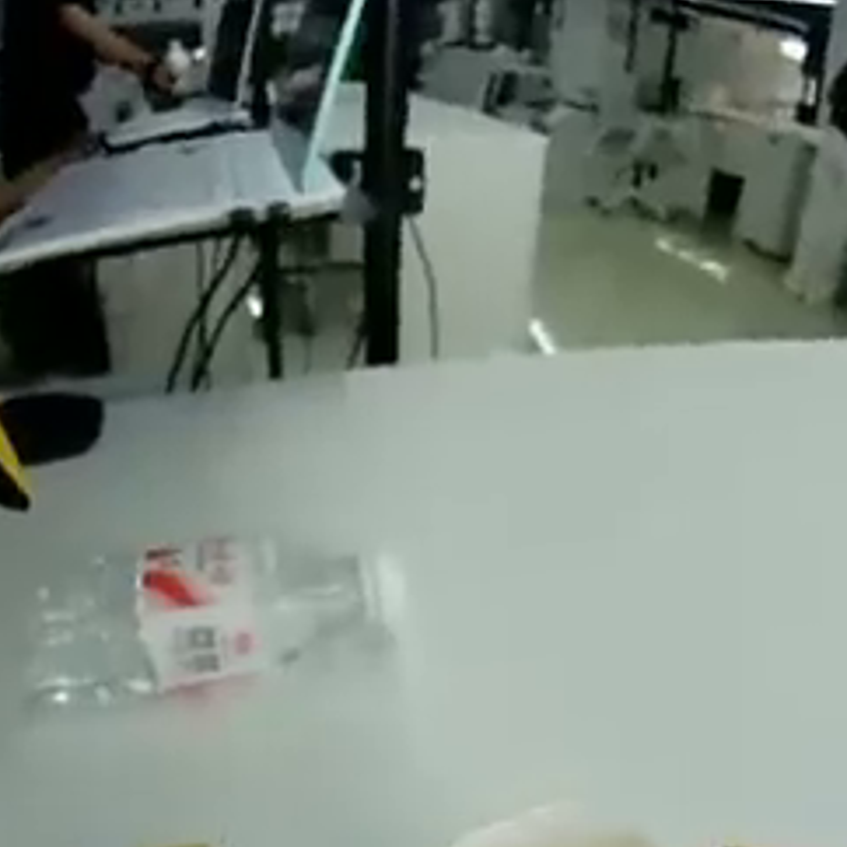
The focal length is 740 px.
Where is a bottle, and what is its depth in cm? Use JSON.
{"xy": [180, 617], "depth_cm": 28.1}
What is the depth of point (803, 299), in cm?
311.4
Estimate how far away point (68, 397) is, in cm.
48.6
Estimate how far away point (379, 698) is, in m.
0.32
